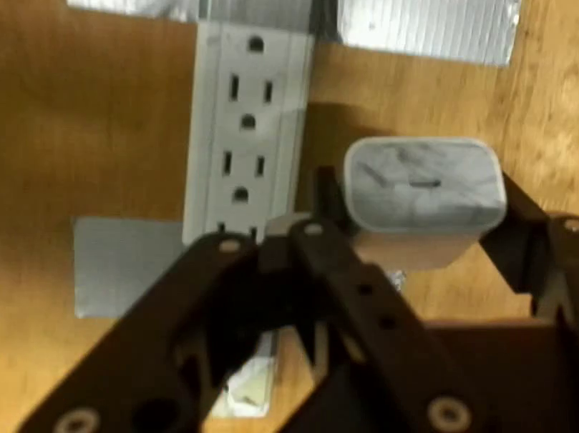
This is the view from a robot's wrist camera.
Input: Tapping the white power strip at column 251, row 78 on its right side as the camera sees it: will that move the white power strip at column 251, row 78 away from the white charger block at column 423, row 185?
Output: Yes.
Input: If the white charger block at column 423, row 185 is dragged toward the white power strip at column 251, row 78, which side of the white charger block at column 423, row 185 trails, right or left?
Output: Right.
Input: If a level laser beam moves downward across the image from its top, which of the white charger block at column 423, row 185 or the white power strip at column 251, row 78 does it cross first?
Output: The white power strip.
